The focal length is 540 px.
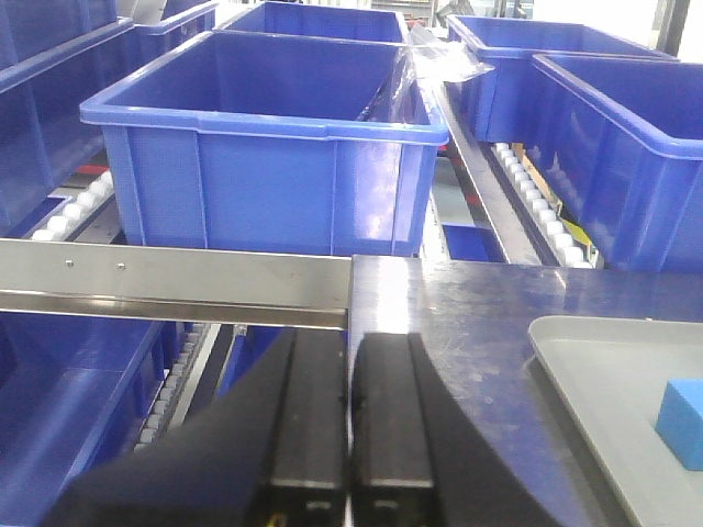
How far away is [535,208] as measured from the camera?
2.522 ft

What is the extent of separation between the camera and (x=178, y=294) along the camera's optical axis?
1.971 feet

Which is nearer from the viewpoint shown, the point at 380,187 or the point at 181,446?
the point at 181,446

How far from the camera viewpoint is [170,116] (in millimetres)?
501

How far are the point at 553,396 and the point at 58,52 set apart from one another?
677 millimetres

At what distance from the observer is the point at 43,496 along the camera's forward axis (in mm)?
908

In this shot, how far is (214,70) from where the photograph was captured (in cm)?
89.6

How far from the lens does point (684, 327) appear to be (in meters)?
0.414

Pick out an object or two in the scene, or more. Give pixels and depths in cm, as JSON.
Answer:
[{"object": "blue block", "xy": [683, 423], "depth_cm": 29.5}]

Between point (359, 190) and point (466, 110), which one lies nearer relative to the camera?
point (359, 190)

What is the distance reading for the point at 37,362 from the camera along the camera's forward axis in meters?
1.156

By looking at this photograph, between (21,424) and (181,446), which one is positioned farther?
(21,424)

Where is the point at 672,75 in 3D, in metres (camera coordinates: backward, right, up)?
(-0.887, 0.543, 0.268)

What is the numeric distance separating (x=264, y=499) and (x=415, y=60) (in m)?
0.750

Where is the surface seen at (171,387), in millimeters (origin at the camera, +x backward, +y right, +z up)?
(-1261, -384, -340)

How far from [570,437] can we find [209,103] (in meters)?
0.727

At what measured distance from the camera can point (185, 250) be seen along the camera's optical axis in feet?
1.881

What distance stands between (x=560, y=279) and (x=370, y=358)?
469mm
